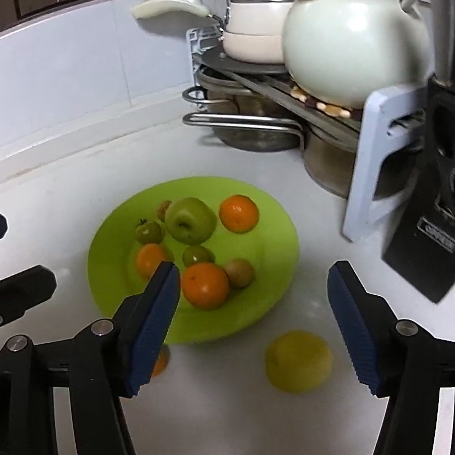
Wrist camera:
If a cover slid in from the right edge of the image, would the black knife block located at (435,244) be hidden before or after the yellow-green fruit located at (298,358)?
before

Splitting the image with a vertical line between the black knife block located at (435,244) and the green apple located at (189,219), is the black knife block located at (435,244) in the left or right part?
right

